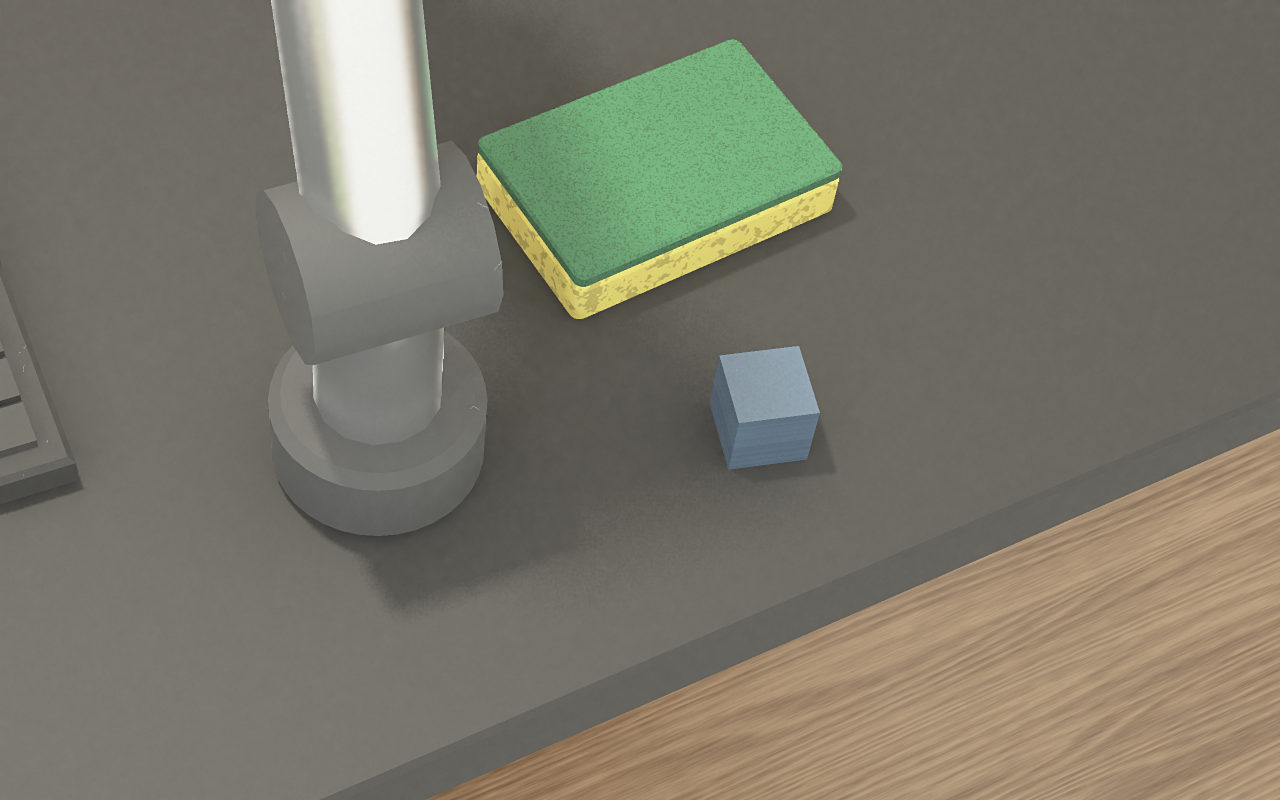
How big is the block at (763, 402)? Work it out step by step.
Real size ≈ 3.8 cm
Endpoints: (757, 351), (772, 463)
Size in the image = √((772 - 757)² + (463 - 351)²) = 113 px
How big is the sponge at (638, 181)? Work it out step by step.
Real size ≈ 11.5 cm
Endpoints: (513, 236), (798, 112)
Size in the image = √((798 - 513)² + (236 - 112)²) = 311 px
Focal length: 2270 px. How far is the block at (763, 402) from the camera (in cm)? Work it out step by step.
Depth = focal length · real size / size in the image = 2270 · 3.8 / 113 = 76.3 cm
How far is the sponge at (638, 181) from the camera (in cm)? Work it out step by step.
Depth = focal length · real size / size in the image = 2270 · 11.5 / 311 = 83.9 cm
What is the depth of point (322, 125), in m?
0.62
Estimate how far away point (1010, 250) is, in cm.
83.7
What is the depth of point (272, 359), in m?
0.78
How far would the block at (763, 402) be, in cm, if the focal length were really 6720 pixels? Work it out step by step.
Depth = focal length · real size / size in the image = 6720 · 3.8 / 113 = 226.0 cm
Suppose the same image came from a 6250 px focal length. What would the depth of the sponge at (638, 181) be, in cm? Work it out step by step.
Depth = focal length · real size / size in the image = 6250 · 11.5 / 311 = 231.1 cm
